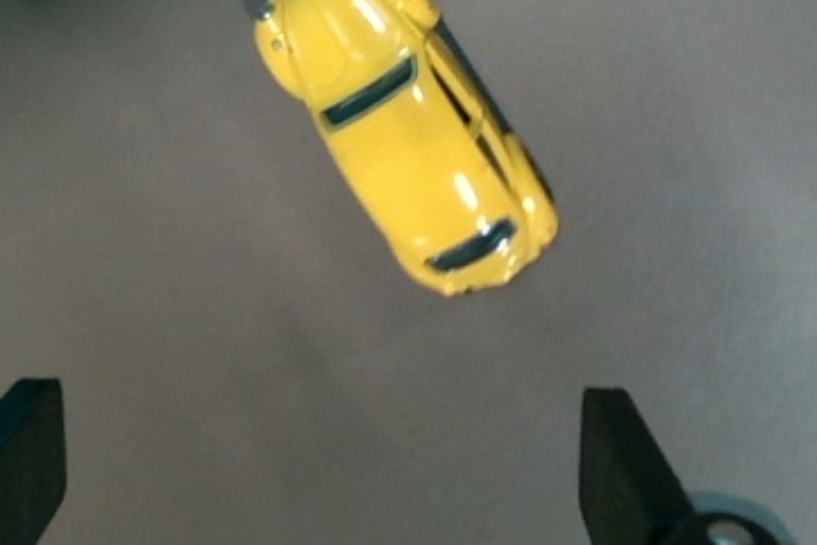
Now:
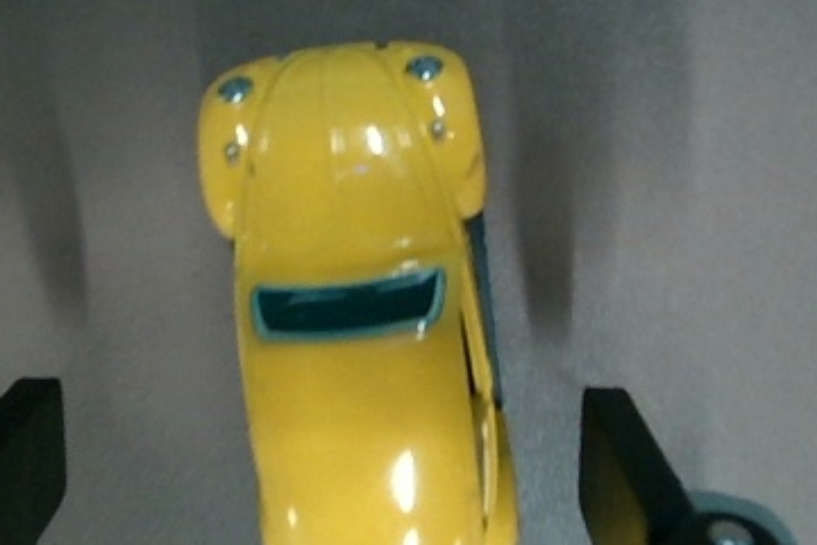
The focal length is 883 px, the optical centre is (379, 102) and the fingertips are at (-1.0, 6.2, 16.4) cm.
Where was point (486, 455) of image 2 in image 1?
[492, 146]
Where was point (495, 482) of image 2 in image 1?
[507, 161]
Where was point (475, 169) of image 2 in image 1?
out of view
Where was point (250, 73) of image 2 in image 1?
[272, 0]
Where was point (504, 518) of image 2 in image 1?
[526, 178]
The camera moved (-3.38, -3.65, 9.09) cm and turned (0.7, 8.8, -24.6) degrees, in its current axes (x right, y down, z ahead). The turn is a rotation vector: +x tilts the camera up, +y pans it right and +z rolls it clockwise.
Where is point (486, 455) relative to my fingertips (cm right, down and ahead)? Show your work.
Same point in image 1: (492, 146)
Lens distortion: small
Without the rotation = (492, 146) rotated by (-0.7, -8.8, 24.6) degrees = (329, 170)
Disparity in y = 170 - 455 = -285 px
Pixels from centre = 170 - 102 = 68 px
Depth = (focal length * move down - pixels from centre * move ahead) / disparity = (883 * (-3.65) - 68 * 9.09) / (-285) = (-3222.95 - 618.12) / (-285) = -3841.07 / (-285) = 13.5 cm
Right of the camera = (x - centre x) * depth / focal length = (486 - 379) * 13.5 / 883 = 1.6 cm
Down from the camera = (y - centre y) * depth / focal length = (455 - 102) * 13.5 / 883 = 5.4 cm
Offset = (right, down, depth) - fingertips = (1.6, 5.4, 13.5) - (-1.0, 6.2, 16.4) = (2.6, -0.8, -2.9) cm
If I closed now, would that point be between the fingertips? maybe
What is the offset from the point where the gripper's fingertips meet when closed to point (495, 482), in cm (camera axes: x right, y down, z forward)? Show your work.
Same point in image 1: (507, 161)
Lens distortion: small
Without the rotation = (507, 161) rotated by (-0.7, -8.8, 24.6) degrees = (337, 190)
Disparity in y = 190 - 482 = -292 px
Pixels from centre = 190 - 102 = 88 px
Depth = (focal length * move down - pixels from centre * move ahead) / disparity = (883 * (-3.65) - 88 * 9.09) / (-292) = (-3222.95 - 799.92) / (-292) = -4022.87 / (-292) = 13.8 cm
Right of the camera = (x - centre x) * depth / focal length = (495 - 379) * 13.8 / 883 = 1.8 cm
Down from the camera = (y - centre y) * depth / focal length = (482 - 102) * 13.8 / 883 = 5.9 cm
Offset = (right, down, depth) - fingertips = (1.8, 5.9, 13.8) - (-1.0, 6.2, 16.4) = (2.8, -0.3, -2.6) cm
If I closed now, would that point be between the fingertips? maybe
